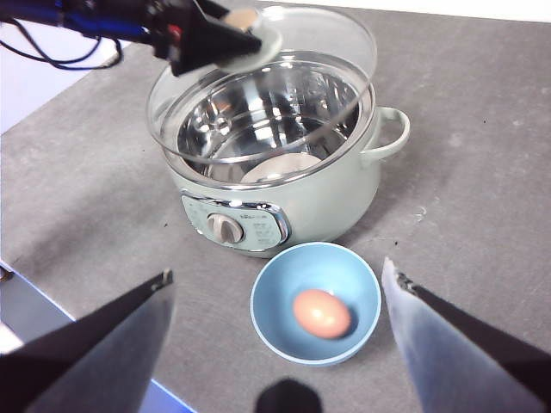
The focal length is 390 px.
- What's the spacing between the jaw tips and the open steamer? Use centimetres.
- About 25.9 centimetres
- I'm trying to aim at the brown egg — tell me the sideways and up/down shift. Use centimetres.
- 3.9 centimetres right, 15.2 centimetres down
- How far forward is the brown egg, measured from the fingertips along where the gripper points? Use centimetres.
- About 18.6 centimetres
